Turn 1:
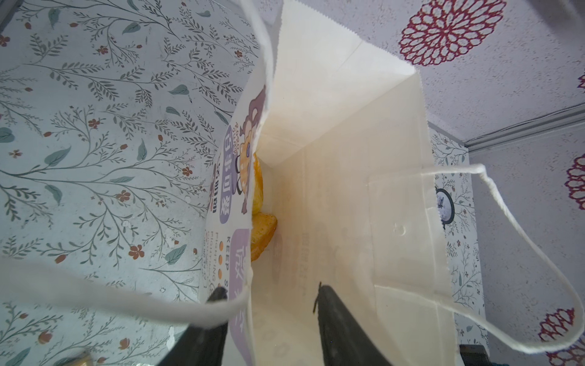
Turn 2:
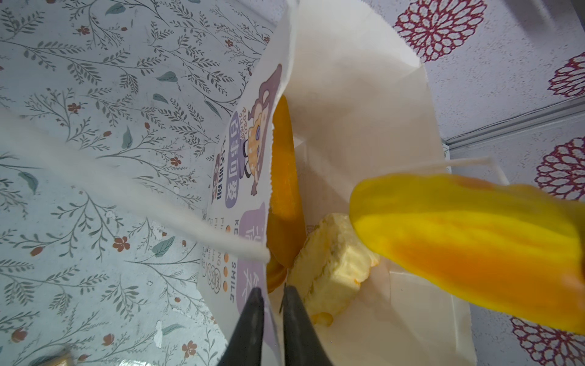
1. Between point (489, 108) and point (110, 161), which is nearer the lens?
Point (110, 161), it seems.
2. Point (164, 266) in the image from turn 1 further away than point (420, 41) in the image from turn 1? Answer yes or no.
No.
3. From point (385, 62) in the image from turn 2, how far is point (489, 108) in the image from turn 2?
Straight line: 0.757 metres.
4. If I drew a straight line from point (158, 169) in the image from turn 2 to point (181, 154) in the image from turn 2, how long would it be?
It comes to 0.040 metres.
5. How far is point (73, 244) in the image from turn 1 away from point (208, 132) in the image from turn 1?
0.232 metres
